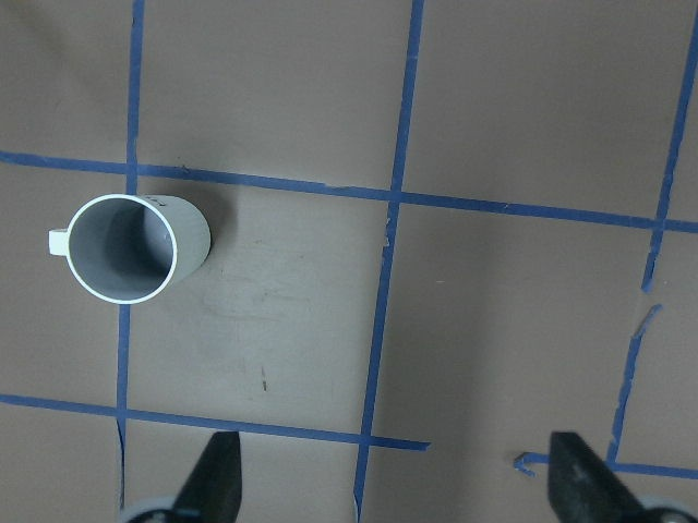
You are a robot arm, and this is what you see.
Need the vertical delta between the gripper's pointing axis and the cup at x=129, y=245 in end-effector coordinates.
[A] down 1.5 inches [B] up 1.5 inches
B
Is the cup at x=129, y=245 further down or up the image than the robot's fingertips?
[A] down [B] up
B
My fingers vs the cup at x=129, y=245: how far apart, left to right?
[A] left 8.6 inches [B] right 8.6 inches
A
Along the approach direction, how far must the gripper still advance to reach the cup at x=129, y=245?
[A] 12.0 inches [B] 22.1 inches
A
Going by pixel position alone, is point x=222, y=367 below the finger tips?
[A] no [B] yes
A
